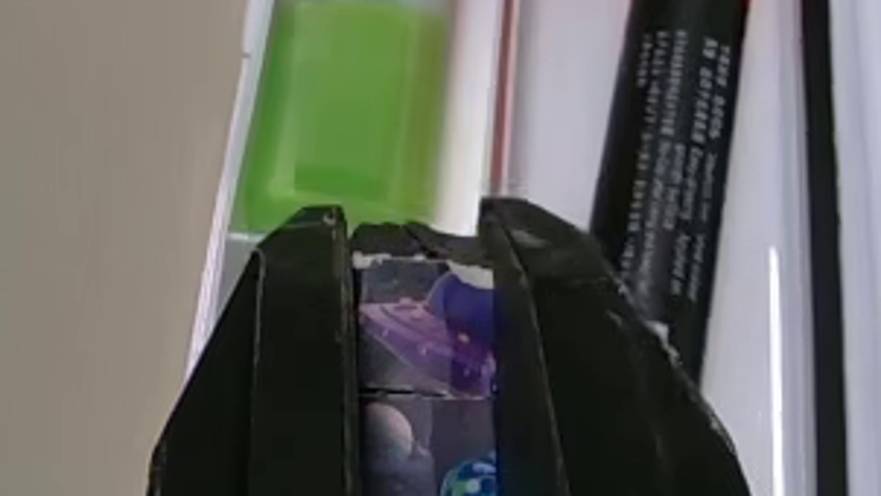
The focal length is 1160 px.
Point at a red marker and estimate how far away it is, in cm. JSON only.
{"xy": [654, 223], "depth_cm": 15.2}
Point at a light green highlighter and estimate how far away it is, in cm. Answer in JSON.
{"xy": [351, 91], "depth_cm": 15.9}
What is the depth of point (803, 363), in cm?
15.7
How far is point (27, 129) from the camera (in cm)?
17.0
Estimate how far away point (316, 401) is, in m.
0.09
